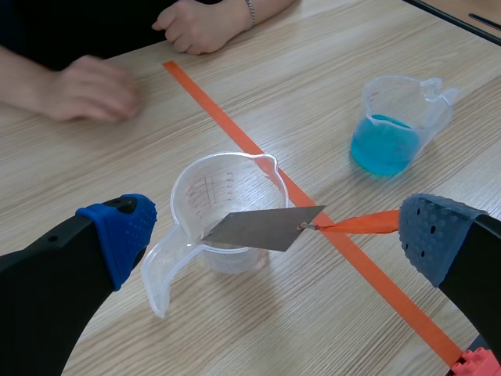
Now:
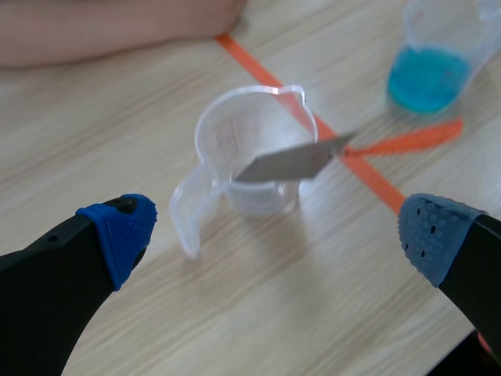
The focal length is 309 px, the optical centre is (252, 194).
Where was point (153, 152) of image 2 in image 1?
hidden
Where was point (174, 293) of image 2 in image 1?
[139, 356]
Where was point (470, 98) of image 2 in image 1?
[421, 165]
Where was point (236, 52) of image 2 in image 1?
[210, 108]
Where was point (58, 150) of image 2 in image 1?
[21, 197]
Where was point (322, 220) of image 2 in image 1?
[291, 278]
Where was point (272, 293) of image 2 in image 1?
[240, 355]
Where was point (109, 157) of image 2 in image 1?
[77, 206]
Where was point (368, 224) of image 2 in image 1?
[334, 283]
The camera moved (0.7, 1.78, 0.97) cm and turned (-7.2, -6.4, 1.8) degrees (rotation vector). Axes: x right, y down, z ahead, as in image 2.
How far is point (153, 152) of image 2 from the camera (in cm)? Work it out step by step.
Same point in image 1: hidden, so can't triangulate
Depth ≈ 34.2 cm
